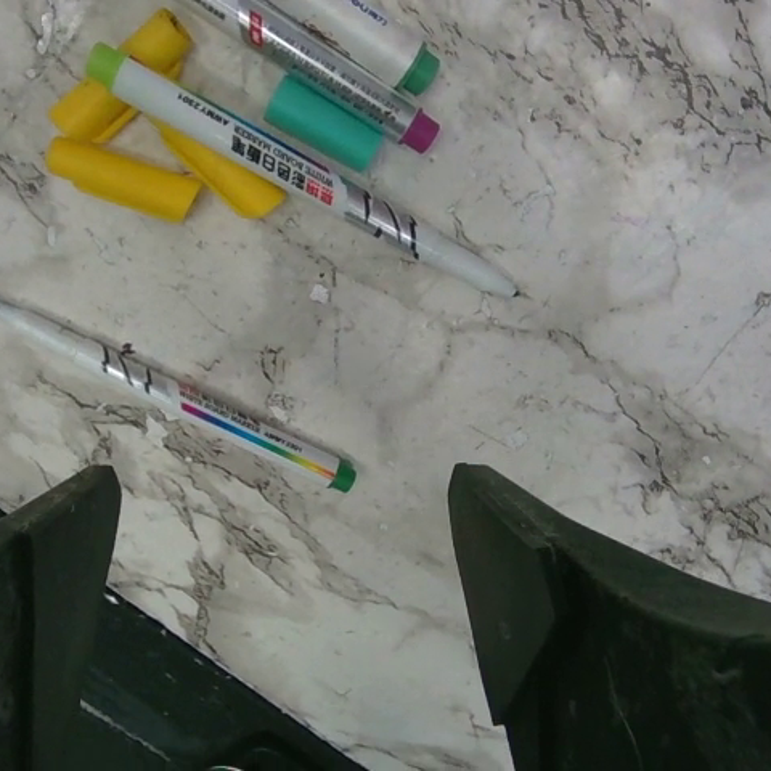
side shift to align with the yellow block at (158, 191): 4cm left
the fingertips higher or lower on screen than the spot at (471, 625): higher
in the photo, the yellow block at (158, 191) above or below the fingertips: above
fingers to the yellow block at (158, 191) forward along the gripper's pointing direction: 8cm
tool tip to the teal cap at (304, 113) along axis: 9cm
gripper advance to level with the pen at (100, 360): 7cm
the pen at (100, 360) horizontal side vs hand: left
